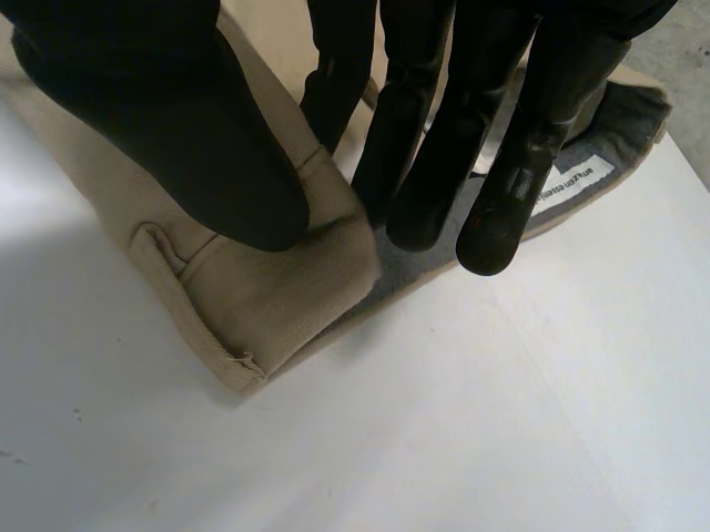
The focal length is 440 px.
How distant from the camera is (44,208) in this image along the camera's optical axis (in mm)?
131

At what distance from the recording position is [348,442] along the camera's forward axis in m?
0.153

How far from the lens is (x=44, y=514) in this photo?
10.5 cm

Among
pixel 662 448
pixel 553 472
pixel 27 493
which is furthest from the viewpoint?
pixel 662 448

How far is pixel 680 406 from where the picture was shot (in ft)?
0.967

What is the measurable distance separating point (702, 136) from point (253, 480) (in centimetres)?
70.0

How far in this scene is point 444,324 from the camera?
203 millimetres

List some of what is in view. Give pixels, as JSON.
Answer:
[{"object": "label", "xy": [571, 178]}]

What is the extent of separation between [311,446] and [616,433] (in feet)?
0.628

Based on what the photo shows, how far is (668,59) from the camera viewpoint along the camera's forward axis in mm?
570

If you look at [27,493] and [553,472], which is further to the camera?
[553,472]

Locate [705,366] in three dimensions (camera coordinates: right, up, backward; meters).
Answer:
(0.279, -0.082, -0.342)

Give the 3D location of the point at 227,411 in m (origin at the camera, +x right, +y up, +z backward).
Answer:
(-0.038, -0.047, -0.136)

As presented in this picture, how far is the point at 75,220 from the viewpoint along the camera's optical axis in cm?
13.5

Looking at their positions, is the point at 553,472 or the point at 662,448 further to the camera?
the point at 662,448

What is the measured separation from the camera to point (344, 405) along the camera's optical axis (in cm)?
15.8

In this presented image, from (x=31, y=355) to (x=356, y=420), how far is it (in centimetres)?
10.2
